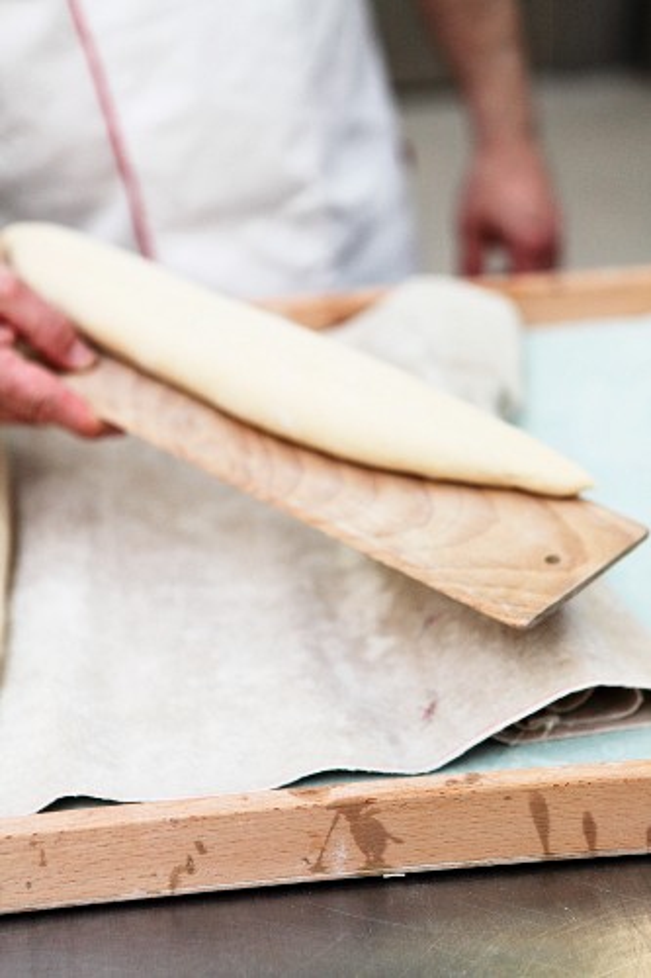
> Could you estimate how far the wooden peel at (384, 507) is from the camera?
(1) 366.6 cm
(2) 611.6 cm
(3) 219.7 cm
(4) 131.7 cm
4
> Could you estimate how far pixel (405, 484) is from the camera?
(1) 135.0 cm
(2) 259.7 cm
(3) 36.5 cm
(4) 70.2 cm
1
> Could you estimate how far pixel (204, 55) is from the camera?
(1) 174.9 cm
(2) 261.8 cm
1
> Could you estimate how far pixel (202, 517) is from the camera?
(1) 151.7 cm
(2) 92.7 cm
1
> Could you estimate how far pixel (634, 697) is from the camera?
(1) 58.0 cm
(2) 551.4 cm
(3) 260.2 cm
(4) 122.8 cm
4
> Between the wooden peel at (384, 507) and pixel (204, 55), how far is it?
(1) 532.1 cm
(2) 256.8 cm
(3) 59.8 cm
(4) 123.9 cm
3
